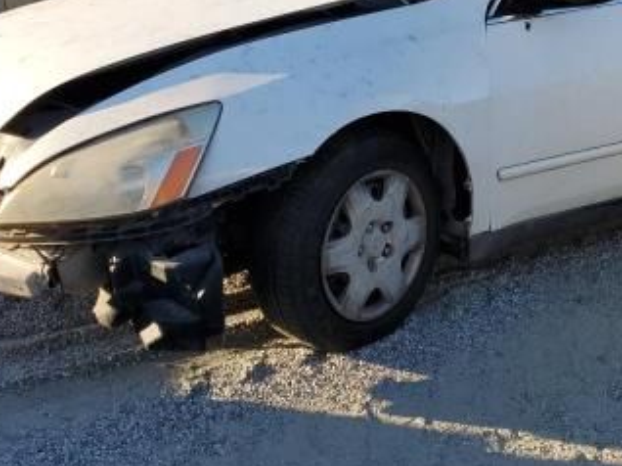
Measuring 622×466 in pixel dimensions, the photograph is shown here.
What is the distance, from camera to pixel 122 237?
289 centimetres

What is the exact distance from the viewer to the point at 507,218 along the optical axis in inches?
143

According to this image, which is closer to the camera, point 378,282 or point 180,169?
point 180,169

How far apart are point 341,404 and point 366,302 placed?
40cm

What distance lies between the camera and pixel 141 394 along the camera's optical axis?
3255 mm

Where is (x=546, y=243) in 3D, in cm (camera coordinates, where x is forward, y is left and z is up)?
(436, -103, -5)

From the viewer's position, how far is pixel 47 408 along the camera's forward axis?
3199 millimetres

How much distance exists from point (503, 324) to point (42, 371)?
1.58 meters

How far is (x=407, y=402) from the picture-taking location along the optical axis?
3.17 m

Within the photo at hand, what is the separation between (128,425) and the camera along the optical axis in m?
3.08

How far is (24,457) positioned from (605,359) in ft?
6.09

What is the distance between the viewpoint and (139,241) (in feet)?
9.51

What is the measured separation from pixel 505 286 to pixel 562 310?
0.92ft

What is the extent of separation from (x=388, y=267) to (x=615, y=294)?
106 centimetres

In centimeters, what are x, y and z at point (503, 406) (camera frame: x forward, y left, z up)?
(314, -59, -53)

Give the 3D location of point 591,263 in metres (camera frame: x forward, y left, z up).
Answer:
(4.20, -1.18, -0.13)

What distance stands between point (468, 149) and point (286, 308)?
82 centimetres

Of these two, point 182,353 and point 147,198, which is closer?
point 147,198

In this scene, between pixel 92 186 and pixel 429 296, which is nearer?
pixel 92 186

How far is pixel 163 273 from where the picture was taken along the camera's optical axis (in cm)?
288

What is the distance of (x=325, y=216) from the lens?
3162 millimetres
